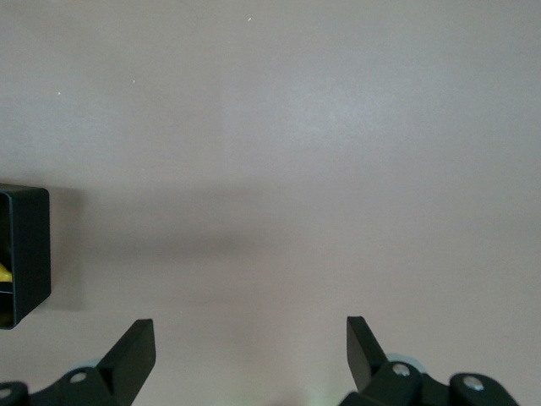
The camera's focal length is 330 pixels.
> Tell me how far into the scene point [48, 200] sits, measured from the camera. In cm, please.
61.4 cm
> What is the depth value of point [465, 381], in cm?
9.6 cm
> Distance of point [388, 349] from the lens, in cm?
65.7 cm
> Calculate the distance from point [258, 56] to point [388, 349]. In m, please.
0.616 m
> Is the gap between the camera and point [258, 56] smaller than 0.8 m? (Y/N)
Y
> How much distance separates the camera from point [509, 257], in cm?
61.6 cm
